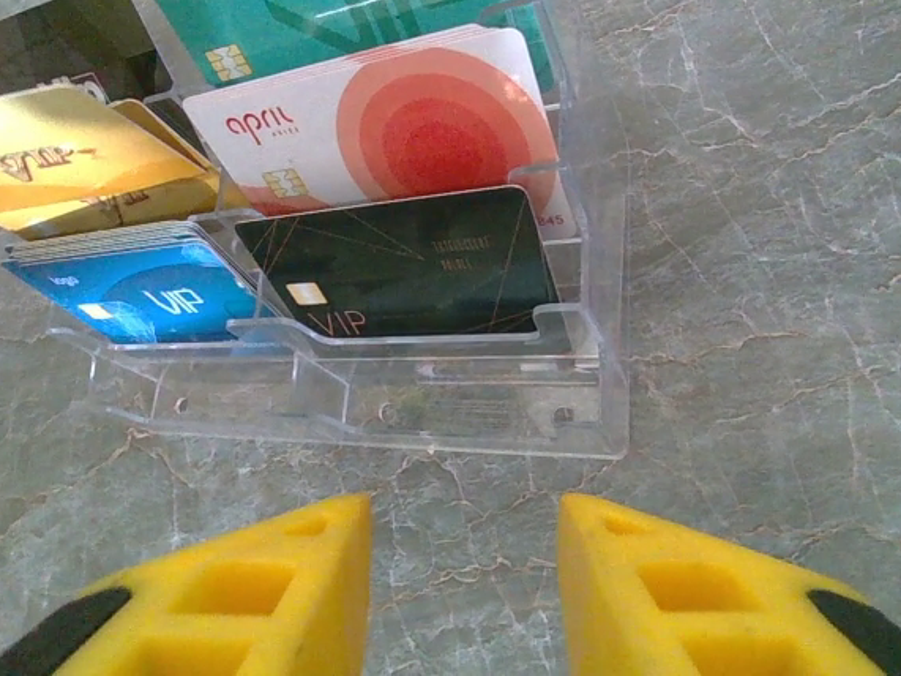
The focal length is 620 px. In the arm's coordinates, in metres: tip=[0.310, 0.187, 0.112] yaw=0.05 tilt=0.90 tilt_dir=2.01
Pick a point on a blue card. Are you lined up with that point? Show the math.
Blue card: at (175, 292)
Spot straight below the gripper: (612, 523)
Error right in the image ≈ -0.118 m
Error up in the image ≈ 0.067 m
Image right, in the arm's axes = (cos(yaw), sin(yaw)) = (cos(0.05), sin(0.05)) = (0.999, 0.050)
Image up, in the arm's axes = (-sin(yaw), cos(yaw)) = (-0.050, 0.999)
Move = error right · image right + error up · image up = -0.118 · (0.999, 0.050) + 0.067 · (-0.050, 0.999) = (-0.121, 0.061) m
New position = tip + move = (0.310, 0.187) + (-0.121, 0.061) = (0.189, 0.248) m
Distance to move = √((-0.121)² + 0.061²) = 0.136 m
Lined up (within 0.02 m)? 0.136 ≥ 0.02, so no
